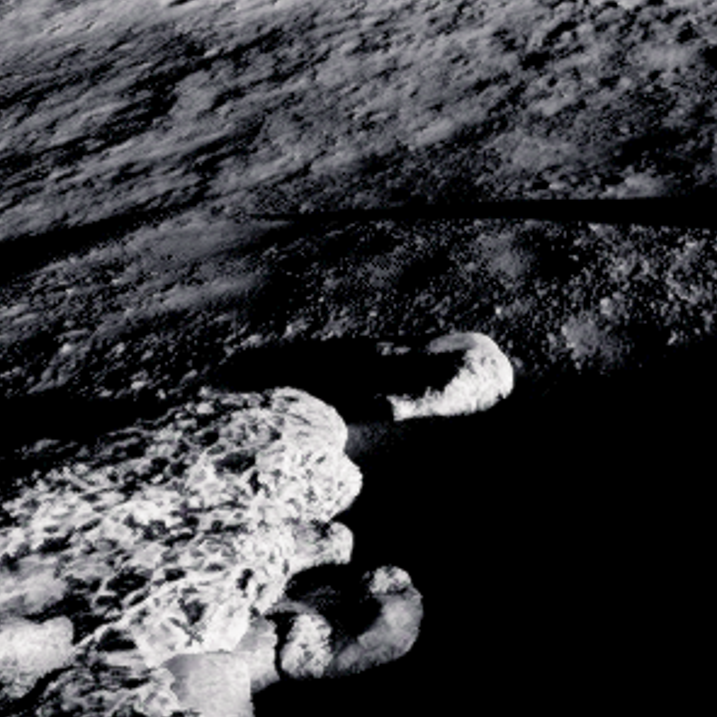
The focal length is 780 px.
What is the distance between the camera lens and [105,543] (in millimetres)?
2640

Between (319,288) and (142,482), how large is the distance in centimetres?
335

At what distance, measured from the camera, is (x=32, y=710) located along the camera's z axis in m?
1.99

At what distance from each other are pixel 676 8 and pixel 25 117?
12218mm

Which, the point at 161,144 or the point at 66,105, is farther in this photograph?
the point at 66,105

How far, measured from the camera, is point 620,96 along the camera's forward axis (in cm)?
1066

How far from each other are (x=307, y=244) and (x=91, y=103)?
8048 mm

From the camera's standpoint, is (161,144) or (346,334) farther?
(161,144)

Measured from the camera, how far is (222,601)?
8.13 feet

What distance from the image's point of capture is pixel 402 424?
4.10m

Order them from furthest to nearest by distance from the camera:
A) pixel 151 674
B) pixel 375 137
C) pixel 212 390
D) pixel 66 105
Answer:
pixel 66 105 → pixel 375 137 → pixel 212 390 → pixel 151 674

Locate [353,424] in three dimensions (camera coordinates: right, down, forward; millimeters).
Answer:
(-3, 331, 4149)

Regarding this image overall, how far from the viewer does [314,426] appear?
3555 millimetres

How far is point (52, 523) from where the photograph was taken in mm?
2699

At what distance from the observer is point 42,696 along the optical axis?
2046 millimetres

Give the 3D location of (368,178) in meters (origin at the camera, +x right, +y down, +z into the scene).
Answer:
(0.14, -2.10, 8.98)

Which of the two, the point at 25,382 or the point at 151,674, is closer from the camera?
the point at 151,674

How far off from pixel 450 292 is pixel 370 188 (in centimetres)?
333

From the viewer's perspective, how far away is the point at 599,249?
5.93 metres

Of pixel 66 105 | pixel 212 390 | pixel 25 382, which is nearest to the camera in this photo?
pixel 212 390

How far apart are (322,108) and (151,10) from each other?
27.0 ft

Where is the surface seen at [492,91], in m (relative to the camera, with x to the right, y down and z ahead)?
(2.07, -4.14, 11.56)

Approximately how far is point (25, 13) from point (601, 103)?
46.1 ft
